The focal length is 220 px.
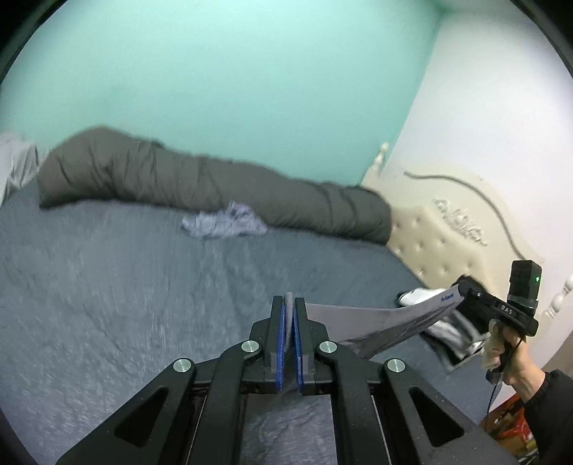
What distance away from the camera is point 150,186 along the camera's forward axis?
0.67 metres

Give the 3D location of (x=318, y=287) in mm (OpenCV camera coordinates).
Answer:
(105, 153, 734)

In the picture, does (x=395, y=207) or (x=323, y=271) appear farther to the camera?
(x=395, y=207)

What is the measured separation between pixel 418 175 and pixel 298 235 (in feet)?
2.56

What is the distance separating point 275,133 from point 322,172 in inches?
15.33

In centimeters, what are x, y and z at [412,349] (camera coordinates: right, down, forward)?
(42.2, 36.3, 59.8)

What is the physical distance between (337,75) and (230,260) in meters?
1.14

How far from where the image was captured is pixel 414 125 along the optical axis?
1.17m

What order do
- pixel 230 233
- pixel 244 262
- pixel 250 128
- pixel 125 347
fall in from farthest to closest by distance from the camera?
pixel 250 128, pixel 230 233, pixel 244 262, pixel 125 347

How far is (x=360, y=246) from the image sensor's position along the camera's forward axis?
1.11m

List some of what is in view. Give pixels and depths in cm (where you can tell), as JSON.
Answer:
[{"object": "grey garment", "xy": [376, 318]}, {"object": "rolled dark grey duvet", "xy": [215, 186], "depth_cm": 81.5}, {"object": "cream tufted headboard", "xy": [441, 243], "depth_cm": 91.9}, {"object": "blue-grey bed", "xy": [107, 304], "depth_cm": 35.2}, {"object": "crumpled light garment", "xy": [222, 224], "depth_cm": 79.7}]

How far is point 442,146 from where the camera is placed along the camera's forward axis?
3.271 ft

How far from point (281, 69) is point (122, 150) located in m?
0.83

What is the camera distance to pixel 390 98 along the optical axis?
3.657 ft

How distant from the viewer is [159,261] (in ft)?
1.75

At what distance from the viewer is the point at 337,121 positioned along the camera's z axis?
3.709 ft

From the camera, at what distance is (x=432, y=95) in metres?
1.00

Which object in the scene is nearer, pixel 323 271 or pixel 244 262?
pixel 244 262
